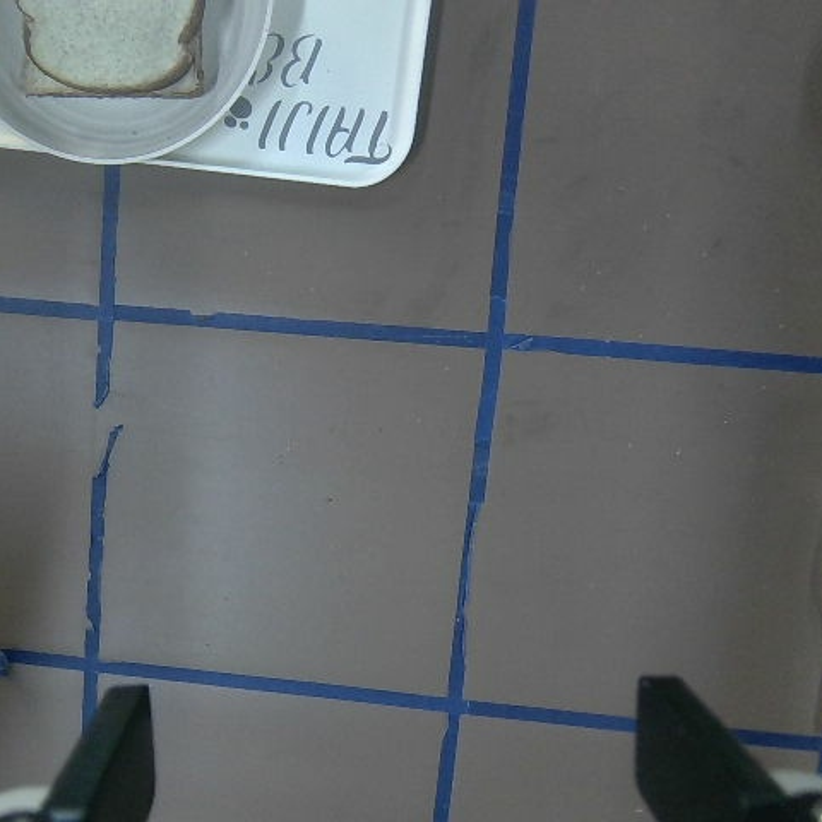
Prompt: Left of the end effector or right of it, where's the bread @ (89, 47)?
Response: left

Prompt: How far past the fingertips, in the pointing direction, is the bread @ (89, 47)? Give it in inches. Just the number.
Response: 12.7

Prompt: To aim at the bread @ (89, 47), must I shift up or down in what my camera sees?
Response: up

